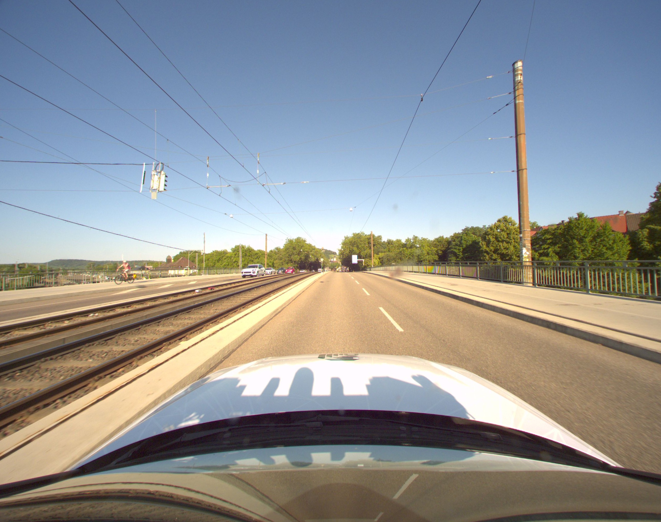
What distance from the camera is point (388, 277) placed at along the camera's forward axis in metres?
23.1

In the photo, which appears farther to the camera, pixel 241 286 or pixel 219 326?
pixel 241 286

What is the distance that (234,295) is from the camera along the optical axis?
36.9 ft

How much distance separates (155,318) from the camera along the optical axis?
252 inches

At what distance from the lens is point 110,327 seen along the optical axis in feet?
19.0

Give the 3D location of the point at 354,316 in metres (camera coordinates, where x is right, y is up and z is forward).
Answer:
(0.54, -1.56, 6.81)

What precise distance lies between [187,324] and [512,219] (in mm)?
60771

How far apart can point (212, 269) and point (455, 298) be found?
38823mm

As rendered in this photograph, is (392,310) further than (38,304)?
No

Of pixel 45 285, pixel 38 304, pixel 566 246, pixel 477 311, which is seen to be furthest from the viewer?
pixel 566 246

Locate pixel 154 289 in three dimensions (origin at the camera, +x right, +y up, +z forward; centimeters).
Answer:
(-1281, -212, 1753)

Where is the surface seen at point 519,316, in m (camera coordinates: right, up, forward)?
(4.79, -1.47, 6.43)

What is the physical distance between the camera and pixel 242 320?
5.77 metres

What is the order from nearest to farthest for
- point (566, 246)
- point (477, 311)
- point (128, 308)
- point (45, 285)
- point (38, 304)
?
1. point (477, 311)
2. point (128, 308)
3. point (38, 304)
4. point (45, 285)
5. point (566, 246)

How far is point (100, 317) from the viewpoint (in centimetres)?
744

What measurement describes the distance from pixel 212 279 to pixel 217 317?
1048 inches

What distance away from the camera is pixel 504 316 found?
660cm

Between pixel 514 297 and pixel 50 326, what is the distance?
13.9 meters

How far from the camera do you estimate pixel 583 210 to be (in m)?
31.8

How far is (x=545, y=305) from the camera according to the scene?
7.01 meters

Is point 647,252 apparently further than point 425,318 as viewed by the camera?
Yes

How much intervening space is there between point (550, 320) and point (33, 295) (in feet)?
74.6

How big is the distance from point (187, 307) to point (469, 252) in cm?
6403
